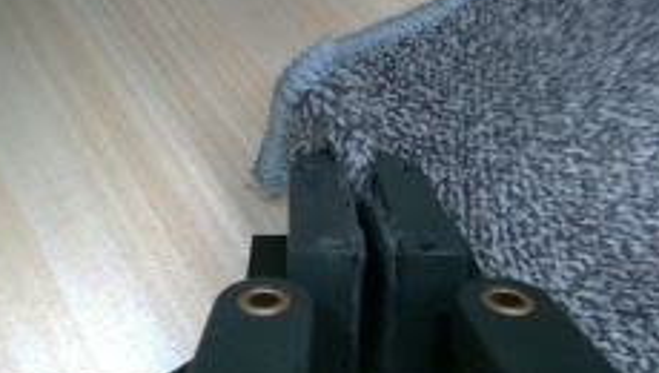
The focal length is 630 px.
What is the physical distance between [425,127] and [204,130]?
0.05 m

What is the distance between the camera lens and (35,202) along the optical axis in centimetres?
12.5

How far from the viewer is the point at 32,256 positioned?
120 millimetres

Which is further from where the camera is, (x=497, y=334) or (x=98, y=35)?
(x=98, y=35)

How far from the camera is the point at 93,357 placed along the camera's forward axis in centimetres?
11.3

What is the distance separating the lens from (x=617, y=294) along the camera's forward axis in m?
0.10

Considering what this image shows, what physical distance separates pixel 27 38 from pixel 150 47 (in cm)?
3.0

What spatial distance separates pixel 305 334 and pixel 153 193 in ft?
0.23

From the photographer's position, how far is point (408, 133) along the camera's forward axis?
4.31 inches

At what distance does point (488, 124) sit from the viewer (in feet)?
0.36

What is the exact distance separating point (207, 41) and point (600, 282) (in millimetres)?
94

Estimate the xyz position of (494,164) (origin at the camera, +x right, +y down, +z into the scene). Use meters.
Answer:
(0.028, -0.004, 0.106)

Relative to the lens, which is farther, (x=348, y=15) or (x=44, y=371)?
(x=348, y=15)

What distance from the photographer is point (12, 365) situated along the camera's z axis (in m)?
0.11

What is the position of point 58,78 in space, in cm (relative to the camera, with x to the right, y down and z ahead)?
(-6.1, -2.4, 13.6)

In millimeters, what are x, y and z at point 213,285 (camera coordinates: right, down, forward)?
(-22, 19, 119)

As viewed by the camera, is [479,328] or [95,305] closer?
[479,328]

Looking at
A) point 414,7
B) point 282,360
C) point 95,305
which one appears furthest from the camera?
point 414,7

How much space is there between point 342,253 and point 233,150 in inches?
2.34

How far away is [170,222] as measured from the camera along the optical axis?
0.12 meters

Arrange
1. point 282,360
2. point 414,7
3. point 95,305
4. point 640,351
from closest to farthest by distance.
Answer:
1. point 282,360
2. point 640,351
3. point 95,305
4. point 414,7

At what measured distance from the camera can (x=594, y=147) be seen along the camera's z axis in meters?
0.11

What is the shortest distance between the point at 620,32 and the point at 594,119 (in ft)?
0.08
